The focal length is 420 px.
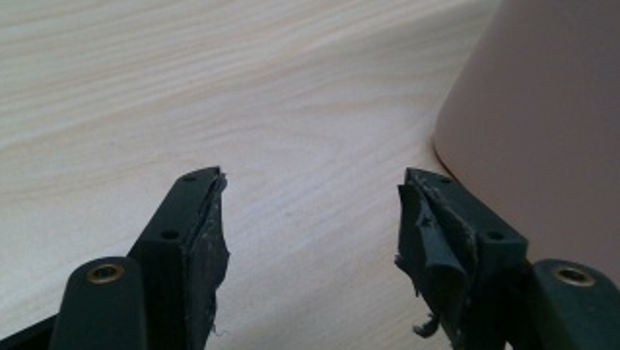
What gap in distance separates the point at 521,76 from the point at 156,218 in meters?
0.119

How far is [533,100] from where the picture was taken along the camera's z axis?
5.39 inches

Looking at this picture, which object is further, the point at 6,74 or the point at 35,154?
the point at 6,74

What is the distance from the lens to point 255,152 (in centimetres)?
17.6

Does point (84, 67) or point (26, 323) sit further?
point (84, 67)

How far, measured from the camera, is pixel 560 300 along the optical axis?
0.212 ft

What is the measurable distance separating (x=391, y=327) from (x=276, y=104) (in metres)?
0.107

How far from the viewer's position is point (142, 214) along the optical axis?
0.502ft

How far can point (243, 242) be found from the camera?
15.3 centimetres

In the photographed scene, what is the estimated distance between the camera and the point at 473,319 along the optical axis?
77 mm

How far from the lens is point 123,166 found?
0.163 meters

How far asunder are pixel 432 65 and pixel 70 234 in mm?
185

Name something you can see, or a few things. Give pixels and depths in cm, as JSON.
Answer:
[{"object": "box wall", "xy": [584, 123], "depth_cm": 12.6}]

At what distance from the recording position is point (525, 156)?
147mm

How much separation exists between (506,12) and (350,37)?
101 mm

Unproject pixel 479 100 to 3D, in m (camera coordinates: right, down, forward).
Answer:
(0.060, -0.027, 0.156)

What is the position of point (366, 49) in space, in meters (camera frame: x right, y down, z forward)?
(0.029, -0.065, 0.224)

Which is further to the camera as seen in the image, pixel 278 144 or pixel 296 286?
pixel 278 144
